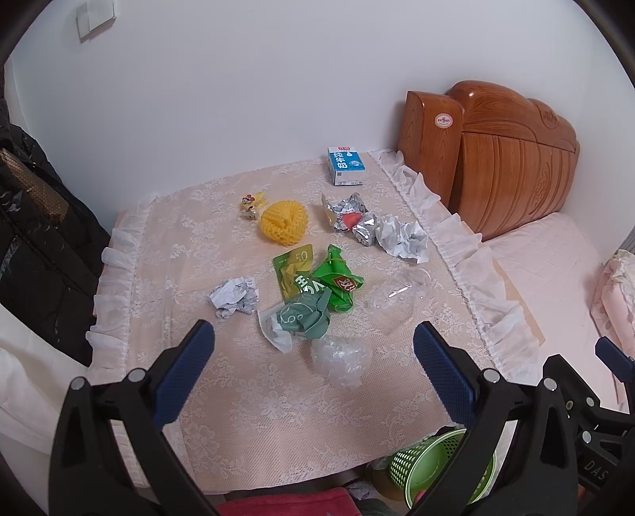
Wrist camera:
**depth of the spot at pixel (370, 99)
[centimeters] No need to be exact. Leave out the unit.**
47

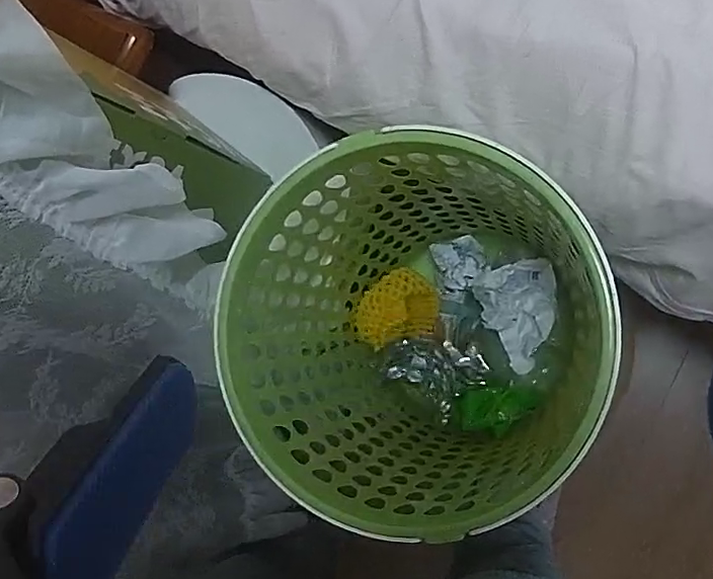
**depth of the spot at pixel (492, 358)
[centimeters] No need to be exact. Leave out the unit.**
56

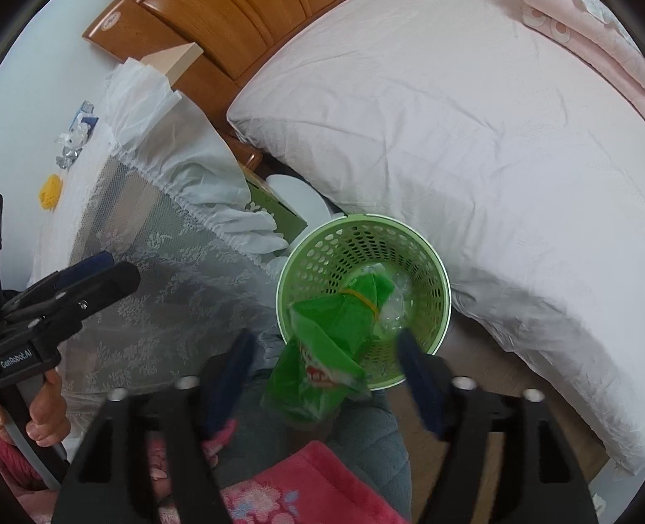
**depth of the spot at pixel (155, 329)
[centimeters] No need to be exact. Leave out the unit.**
37

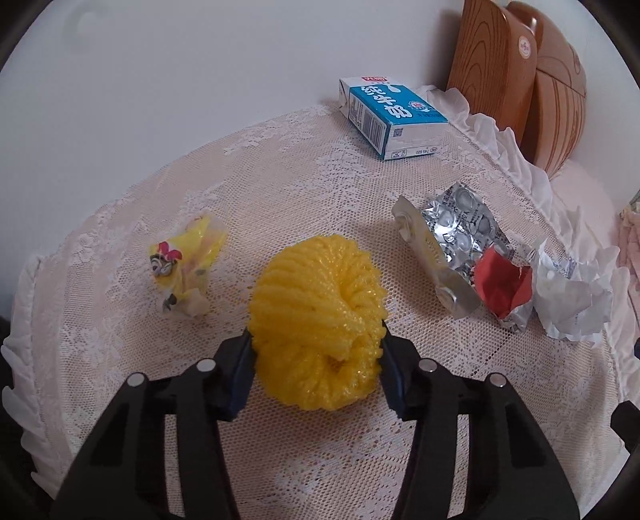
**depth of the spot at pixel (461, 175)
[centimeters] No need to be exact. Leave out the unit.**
19

